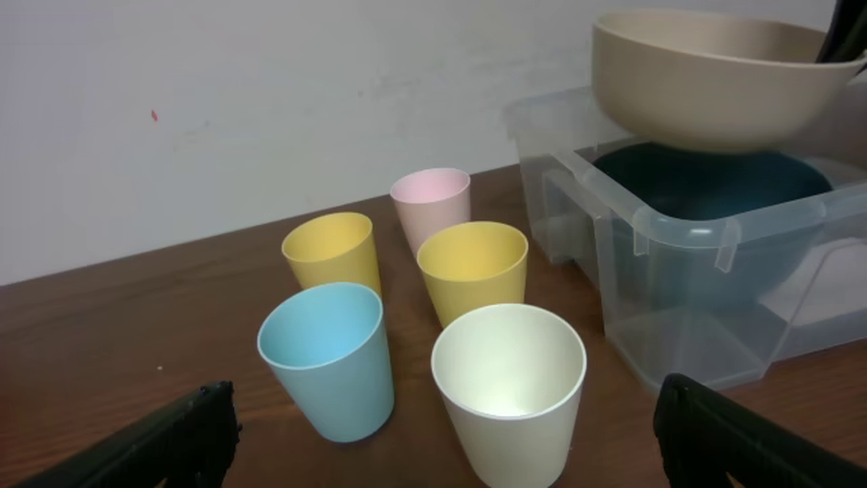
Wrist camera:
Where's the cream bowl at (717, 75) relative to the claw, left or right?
right
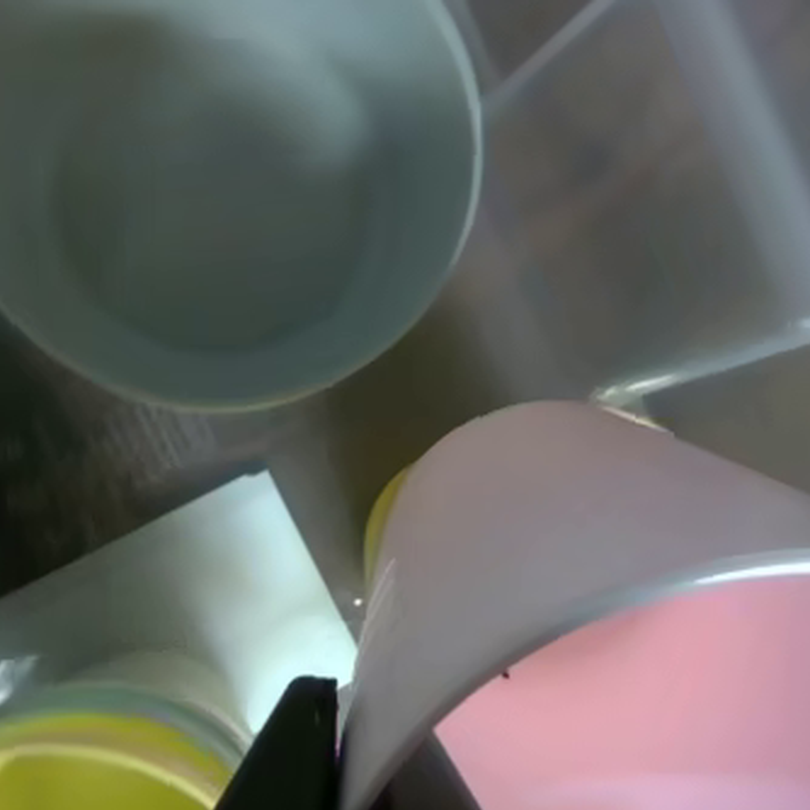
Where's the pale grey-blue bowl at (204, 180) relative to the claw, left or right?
left
